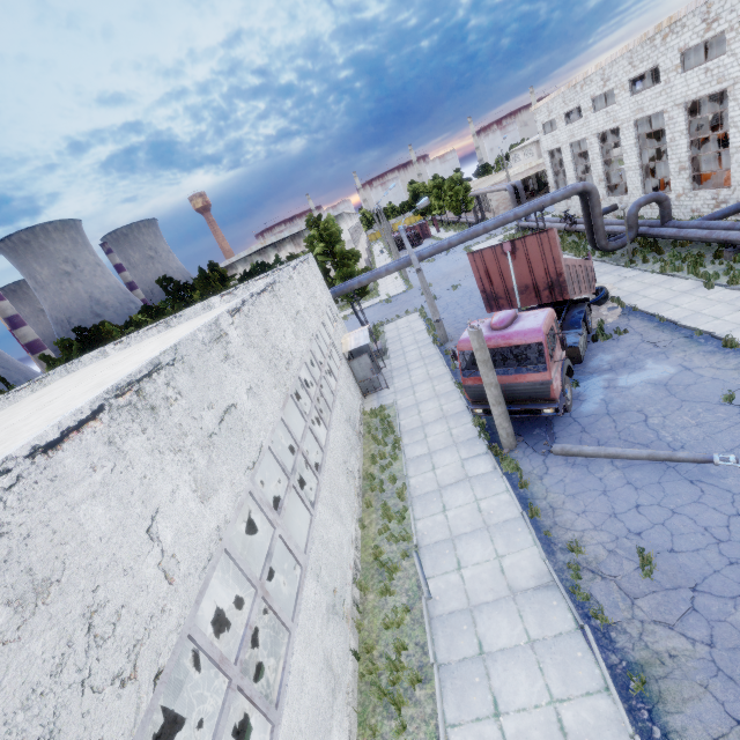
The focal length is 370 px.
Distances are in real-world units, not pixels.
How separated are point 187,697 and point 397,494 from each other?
295 inches

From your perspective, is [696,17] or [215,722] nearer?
[215,722]

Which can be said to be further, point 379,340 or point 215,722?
point 379,340

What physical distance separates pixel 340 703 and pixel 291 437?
219 inches

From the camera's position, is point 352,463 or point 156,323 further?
point 156,323

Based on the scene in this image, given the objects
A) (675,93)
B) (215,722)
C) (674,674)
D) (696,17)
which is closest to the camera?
(215,722)

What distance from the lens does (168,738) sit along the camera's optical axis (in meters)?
8.58

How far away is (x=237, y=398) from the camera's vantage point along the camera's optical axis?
305 inches

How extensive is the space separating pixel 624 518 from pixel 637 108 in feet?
96.8

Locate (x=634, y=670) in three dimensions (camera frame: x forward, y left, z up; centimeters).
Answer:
(650, -464, -527)

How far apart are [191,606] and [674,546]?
30.9 ft

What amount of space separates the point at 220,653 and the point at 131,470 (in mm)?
2742

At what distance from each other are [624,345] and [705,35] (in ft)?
60.1

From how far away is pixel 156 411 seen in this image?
17.8 ft

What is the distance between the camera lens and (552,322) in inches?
458

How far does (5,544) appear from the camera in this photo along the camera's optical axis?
10.5ft

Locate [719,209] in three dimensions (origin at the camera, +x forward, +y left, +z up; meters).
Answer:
(20.34, -19.23, 8.81)

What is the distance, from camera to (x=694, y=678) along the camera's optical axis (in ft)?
20.1

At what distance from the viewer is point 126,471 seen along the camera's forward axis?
4.59 meters

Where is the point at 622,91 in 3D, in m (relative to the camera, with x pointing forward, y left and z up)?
(25.92, -17.70, 19.48)

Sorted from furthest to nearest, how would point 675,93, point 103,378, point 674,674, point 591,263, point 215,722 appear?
1. point 675,93
2. point 591,263
3. point 103,378
4. point 674,674
5. point 215,722

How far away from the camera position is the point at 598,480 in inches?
397

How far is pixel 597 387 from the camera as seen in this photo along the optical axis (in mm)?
13453
